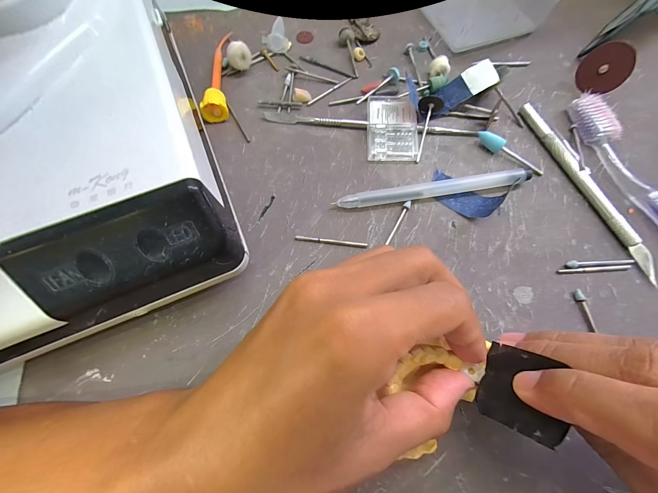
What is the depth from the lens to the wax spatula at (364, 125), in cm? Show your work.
Opposite edges: (262, 116), (478, 134)
Real size parallel to the image plane ≈ 15.5 cm
Size in the image = √((478 - 262)² + (134 - 116)²) = 217 px
Focal length ≈ 280 px
Distance = focal length × real size / size in the image = 280 × 15.5 / 217 = 20.0 cm
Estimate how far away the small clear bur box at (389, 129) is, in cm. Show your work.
Opposite edges: (392, 98), (392, 161)
Real size parallel to the image plane ≈ 4.4 cm
Size in the image = 161 - 98 = 63 px
Distance = focal length × real size / size in the image = 280 × 4.4 / 63 = 19.6 cm
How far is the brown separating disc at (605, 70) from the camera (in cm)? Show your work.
Opposite edges: (577, 88), (634, 48)
Real size parallel to the image plane ≈ 5.1 cm
Size in the image = √((634 - 577)² + (88 - 48)²) = 70 px
Distance = focal length × real size / size in the image = 280 × 5.1 / 70 = 20.4 cm
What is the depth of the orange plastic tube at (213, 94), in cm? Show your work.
Opposite edges: (225, 35), (222, 122)
Real size parallel to the image plane ≈ 6.5 cm
Size in the image = √((225 - 222)² + (122 - 35)²) = 87 px
Distance = focal length × real size / size in the image = 280 × 6.5 / 87 = 20.9 cm
